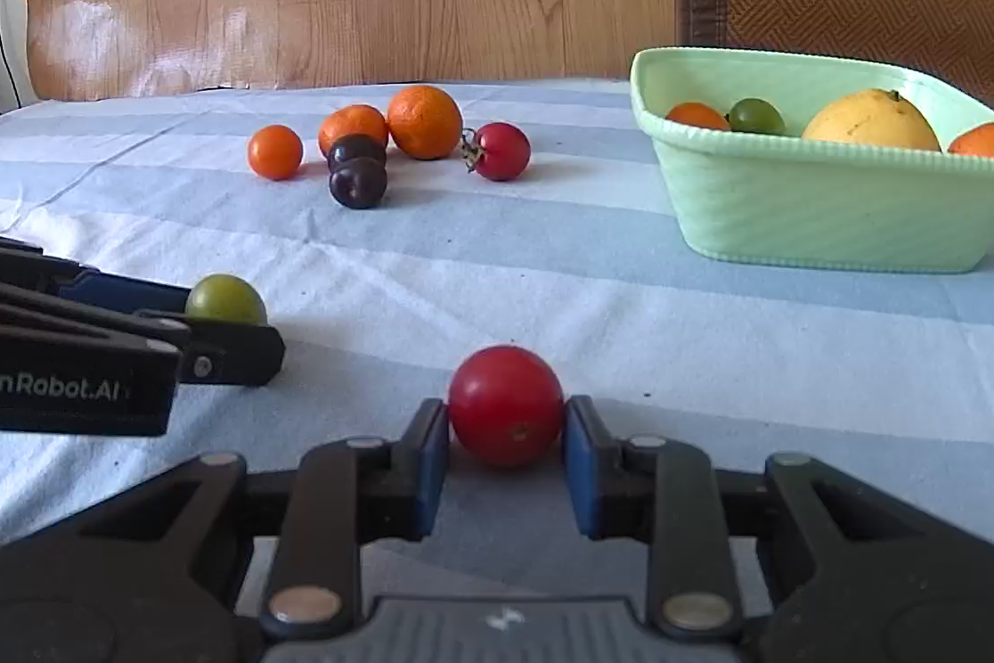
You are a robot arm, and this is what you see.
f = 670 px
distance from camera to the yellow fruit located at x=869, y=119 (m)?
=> 0.216
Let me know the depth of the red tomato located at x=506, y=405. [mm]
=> 136
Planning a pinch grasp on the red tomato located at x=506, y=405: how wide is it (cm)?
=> 2.5
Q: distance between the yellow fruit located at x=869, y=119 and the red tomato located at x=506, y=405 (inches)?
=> 7.0
